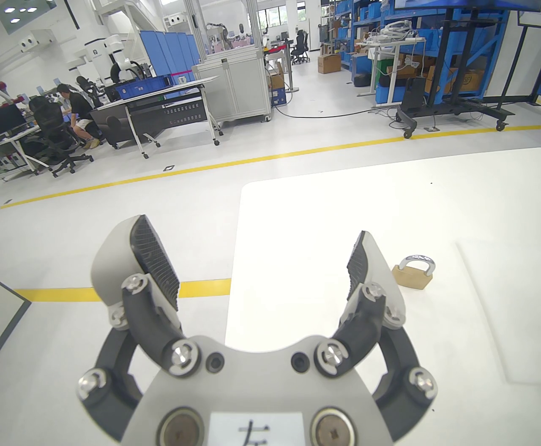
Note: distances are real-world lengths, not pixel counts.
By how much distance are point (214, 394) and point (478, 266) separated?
1.301 feet

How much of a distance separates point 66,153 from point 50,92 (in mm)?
1437

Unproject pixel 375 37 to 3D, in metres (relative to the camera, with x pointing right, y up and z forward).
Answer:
(1.448, 2.396, 2.418)

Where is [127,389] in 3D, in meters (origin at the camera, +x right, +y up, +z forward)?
(-0.045, -0.056, 0.063)

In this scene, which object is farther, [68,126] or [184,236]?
[68,126]

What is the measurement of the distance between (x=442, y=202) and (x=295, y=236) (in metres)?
0.289

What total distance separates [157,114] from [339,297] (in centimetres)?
304.9

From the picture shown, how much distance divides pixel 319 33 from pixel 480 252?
759.2 centimetres

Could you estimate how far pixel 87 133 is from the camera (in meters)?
3.299

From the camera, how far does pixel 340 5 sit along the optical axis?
170.50 inches

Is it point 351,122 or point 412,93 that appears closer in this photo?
point 412,93

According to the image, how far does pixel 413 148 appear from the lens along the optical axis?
1.840 metres

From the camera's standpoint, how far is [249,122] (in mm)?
3019

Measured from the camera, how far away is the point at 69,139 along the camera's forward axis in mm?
2878

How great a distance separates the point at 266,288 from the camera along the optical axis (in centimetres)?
31.6

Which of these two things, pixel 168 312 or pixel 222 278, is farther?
pixel 222 278

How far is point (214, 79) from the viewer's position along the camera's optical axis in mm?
2582

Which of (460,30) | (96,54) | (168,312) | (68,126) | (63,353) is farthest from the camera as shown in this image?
(68,126)

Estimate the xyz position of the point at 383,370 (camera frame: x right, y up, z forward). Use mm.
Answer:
(137, -168, 219)

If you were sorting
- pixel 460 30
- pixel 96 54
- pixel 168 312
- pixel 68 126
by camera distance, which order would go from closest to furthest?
1. pixel 168 312
2. pixel 460 30
3. pixel 96 54
4. pixel 68 126

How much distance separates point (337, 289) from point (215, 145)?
2676 millimetres

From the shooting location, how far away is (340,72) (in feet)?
14.661

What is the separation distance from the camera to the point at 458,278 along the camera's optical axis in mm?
269
